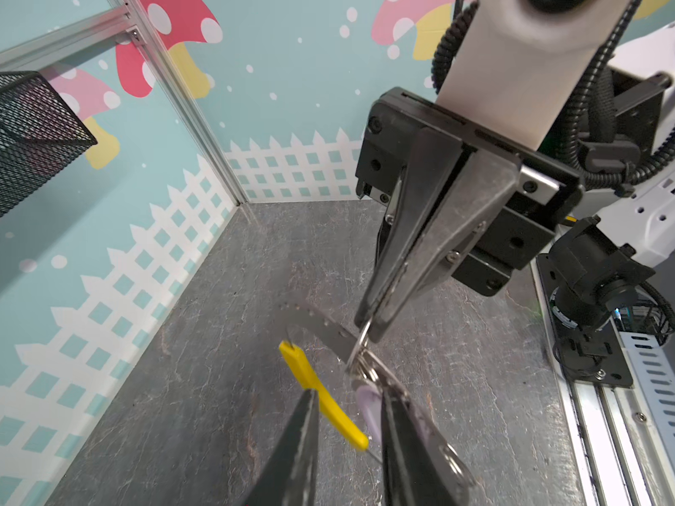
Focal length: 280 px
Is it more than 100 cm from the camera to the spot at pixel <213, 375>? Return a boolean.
False

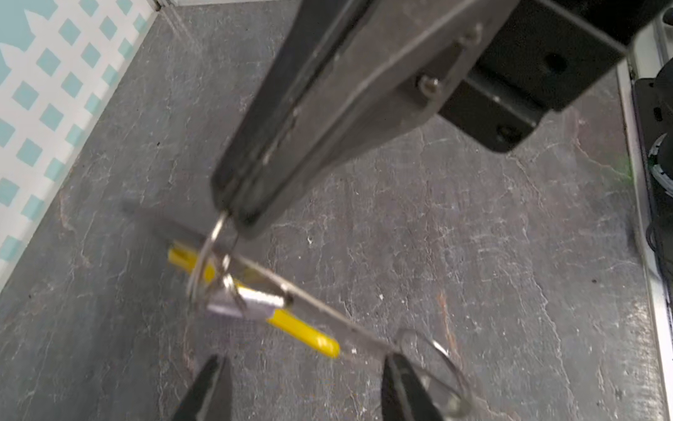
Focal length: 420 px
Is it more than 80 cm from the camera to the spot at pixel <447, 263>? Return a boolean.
False

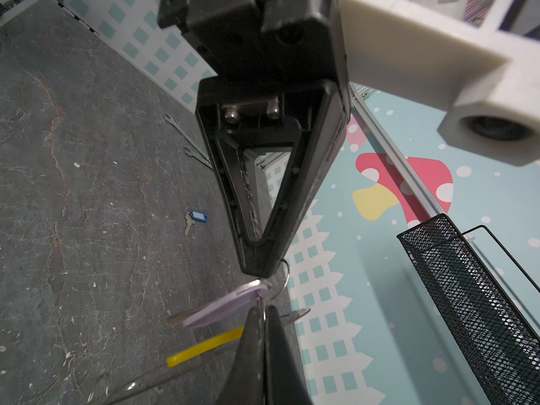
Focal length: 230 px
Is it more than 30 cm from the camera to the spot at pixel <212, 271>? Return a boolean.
True

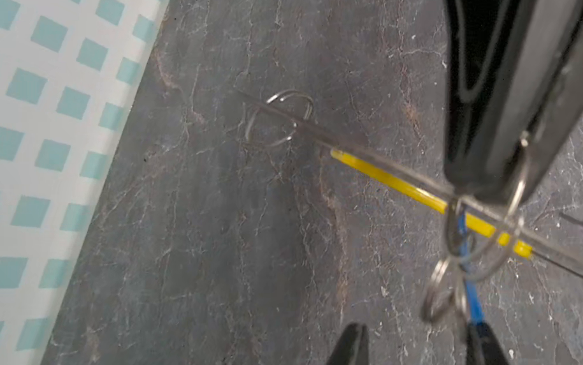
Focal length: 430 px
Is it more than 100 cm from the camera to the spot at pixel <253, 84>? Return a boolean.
False

